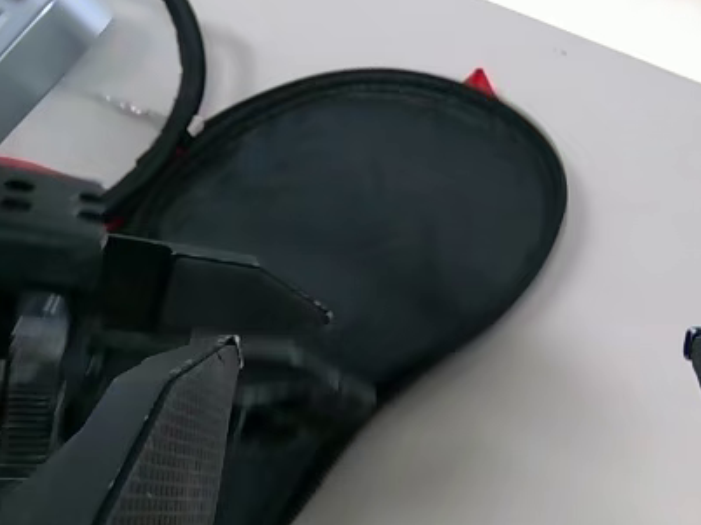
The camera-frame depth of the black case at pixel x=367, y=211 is 28.6 cm.
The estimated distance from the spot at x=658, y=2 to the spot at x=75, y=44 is 39.7 cm.
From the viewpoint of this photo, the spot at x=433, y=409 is 22.9 cm away.
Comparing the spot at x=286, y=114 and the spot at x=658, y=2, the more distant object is the spot at x=658, y=2.
